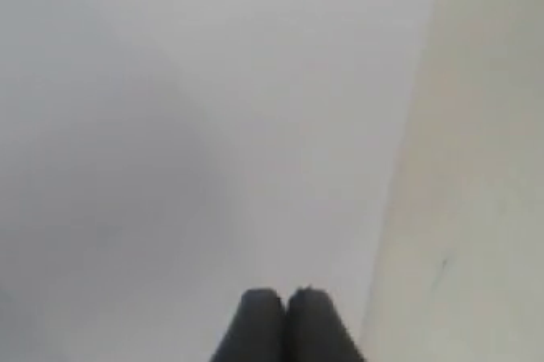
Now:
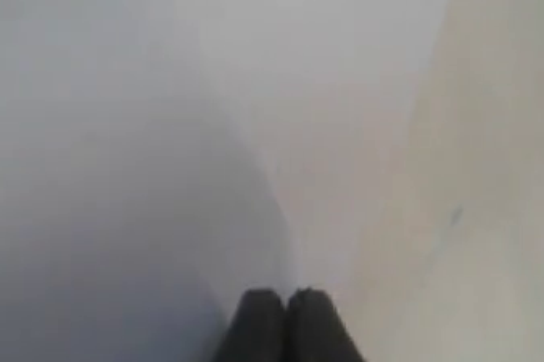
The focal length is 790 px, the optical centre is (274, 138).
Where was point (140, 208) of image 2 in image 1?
[170, 279]
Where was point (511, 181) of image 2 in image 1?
[490, 232]
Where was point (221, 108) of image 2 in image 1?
[230, 192]
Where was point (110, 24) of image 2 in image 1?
[137, 134]
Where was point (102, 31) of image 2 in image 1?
[131, 140]
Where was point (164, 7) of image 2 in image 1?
[179, 115]
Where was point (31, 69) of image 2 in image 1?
[78, 176]
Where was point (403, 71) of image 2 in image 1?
[382, 147]
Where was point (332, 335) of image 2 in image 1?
on the gripper
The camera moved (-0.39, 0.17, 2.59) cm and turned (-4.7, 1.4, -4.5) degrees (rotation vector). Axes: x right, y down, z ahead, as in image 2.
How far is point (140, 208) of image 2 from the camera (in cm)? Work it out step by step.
In image 1: (170, 279)
Lens distortion: small
Without the rotation = (170, 279) rotated by (4.7, -1.4, 4.5) degrees = (143, 204)
Parallax in y = 204 − 208 = -4 px, too small to triangulate
Depth by eye ≈ 10.8 cm
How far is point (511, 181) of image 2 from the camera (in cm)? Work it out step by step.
In image 1: (490, 232)
Lens distortion: small
Without the rotation = (490, 232) rotated by (4.7, -1.4, 4.5) degrees = (463, 182)
Parallax in x = 463 − 511 = -48 px
Pixels from centre = 463 − 274 = 189 px
Depth = (focal length × move right − pixels from centre × move ahead) / parallax = (790 × (-0.39) − 189 × 2.59) / (-48) = (-308.1 − 489.51) / (-48) = -797.61 / (-48) = 16.6 cm
